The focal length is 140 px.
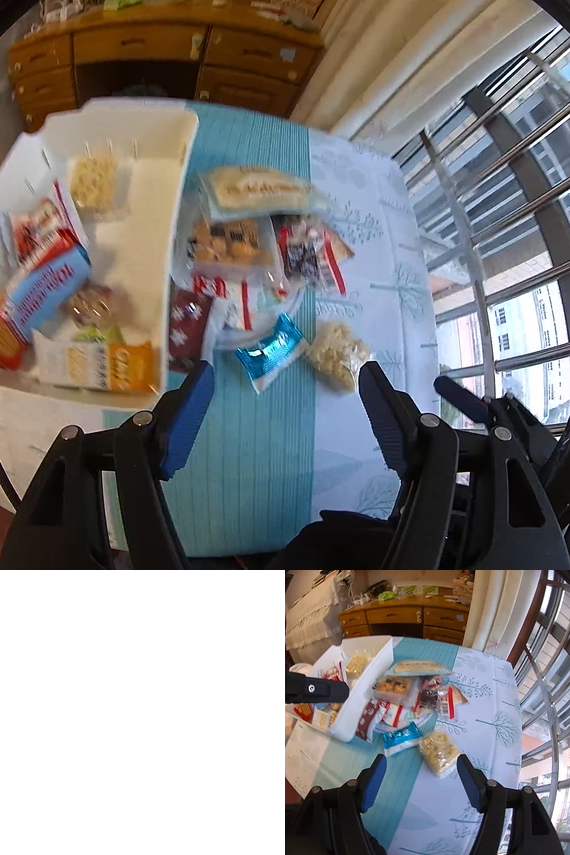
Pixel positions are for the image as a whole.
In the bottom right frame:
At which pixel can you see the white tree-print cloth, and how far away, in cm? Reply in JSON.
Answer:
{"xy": [491, 710], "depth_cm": 31.8}

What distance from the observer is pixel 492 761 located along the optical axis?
0.251 meters

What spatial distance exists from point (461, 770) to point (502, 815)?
6.1 cm

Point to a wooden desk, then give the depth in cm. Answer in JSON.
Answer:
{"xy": [403, 616], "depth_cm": 79.4}

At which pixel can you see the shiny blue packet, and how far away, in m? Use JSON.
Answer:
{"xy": [400, 738], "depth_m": 0.258}

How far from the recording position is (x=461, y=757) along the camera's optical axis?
10.7 centimetres

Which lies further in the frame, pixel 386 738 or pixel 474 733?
pixel 474 733

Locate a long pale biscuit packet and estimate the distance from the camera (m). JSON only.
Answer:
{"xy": [419, 666], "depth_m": 0.303}

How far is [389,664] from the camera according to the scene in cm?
37.4

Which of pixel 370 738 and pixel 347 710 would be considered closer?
pixel 347 710

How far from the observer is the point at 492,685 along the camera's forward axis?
0.365 m

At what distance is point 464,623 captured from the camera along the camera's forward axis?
28.69 inches

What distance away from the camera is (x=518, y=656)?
1.656 feet

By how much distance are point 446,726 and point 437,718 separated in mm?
28

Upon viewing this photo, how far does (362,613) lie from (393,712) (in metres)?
1.072

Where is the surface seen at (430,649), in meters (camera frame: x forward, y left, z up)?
(0.449, -0.012, 0.231)

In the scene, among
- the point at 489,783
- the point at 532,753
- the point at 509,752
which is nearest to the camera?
the point at 489,783

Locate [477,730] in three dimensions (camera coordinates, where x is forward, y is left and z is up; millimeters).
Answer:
(289, -115, -39)

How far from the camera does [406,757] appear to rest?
0.836 feet

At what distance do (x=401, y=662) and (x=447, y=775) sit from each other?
30.1cm

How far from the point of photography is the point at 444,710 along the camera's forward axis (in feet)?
0.973
